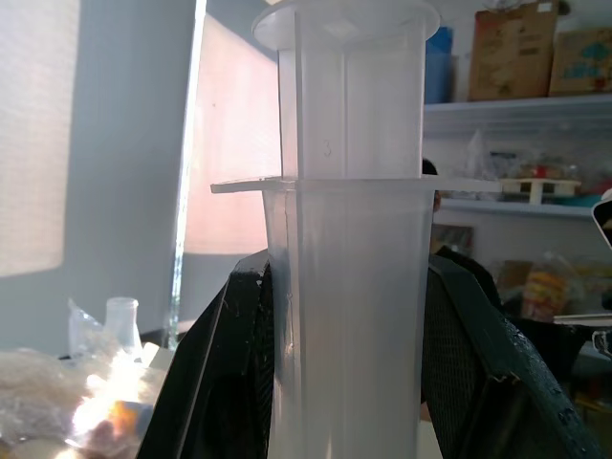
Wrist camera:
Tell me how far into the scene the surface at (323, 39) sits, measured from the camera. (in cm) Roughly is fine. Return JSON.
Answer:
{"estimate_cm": 8}
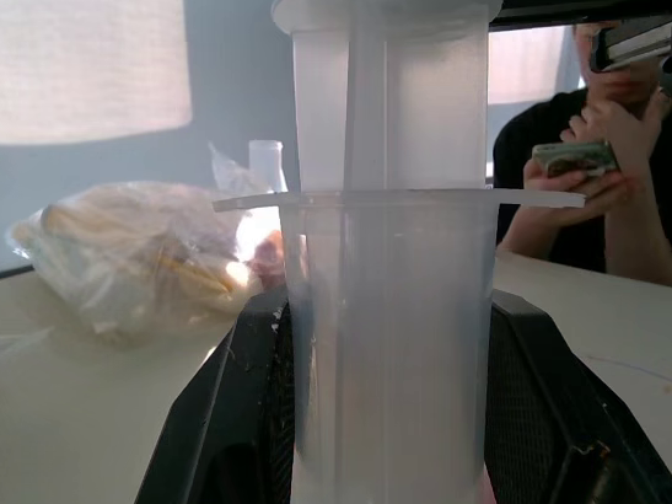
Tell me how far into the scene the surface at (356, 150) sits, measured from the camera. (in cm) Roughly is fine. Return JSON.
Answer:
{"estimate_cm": 8}
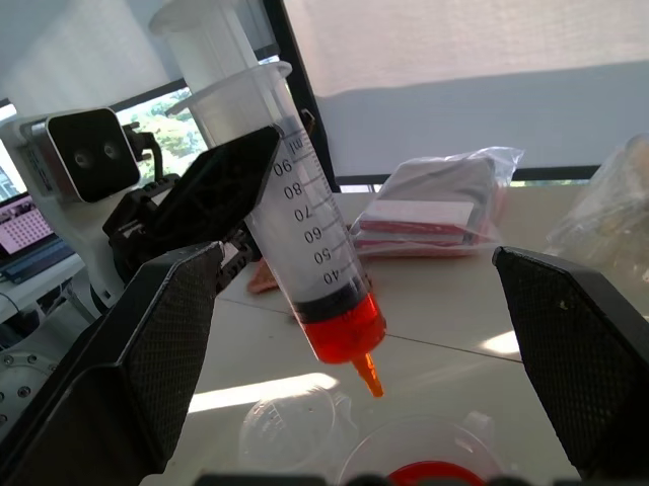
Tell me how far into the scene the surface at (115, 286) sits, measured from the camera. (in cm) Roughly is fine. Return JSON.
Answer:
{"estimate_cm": 19}
